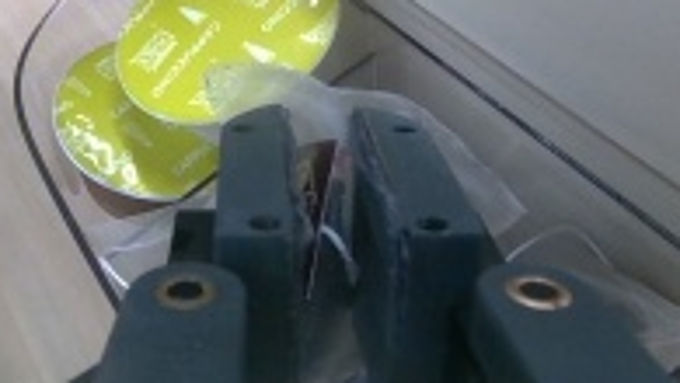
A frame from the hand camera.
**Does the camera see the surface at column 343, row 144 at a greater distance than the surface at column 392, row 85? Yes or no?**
No

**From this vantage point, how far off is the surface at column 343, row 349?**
About 4.3 inches

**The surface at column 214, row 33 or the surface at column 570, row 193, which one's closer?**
The surface at column 570, row 193

